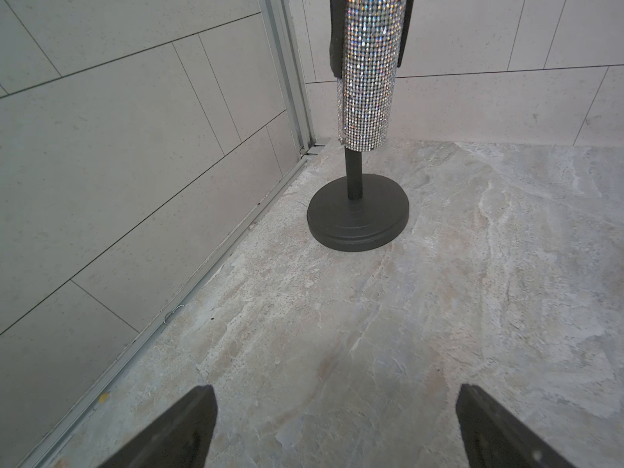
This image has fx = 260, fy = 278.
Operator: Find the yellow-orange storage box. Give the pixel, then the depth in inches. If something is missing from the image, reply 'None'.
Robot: None
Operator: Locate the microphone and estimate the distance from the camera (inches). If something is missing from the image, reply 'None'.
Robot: (365, 73), 6.1 inches
